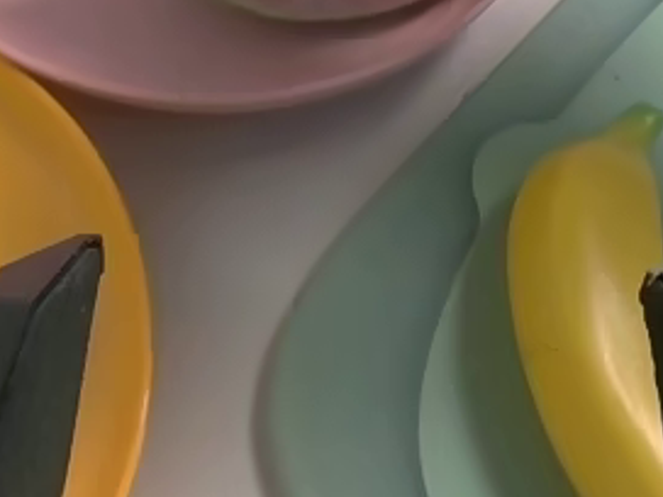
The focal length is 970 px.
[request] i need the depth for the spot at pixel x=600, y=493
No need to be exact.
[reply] The depth at the spot at pixel x=600, y=493 is 20cm.
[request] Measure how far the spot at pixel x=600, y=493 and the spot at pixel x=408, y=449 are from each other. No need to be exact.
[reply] Straight-line distance, the spot at pixel x=600, y=493 to the spot at pixel x=408, y=449: 4cm.
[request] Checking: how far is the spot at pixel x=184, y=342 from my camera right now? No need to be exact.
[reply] The depth at the spot at pixel x=184, y=342 is 23cm.
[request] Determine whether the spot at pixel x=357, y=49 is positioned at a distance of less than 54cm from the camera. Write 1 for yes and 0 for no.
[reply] 1
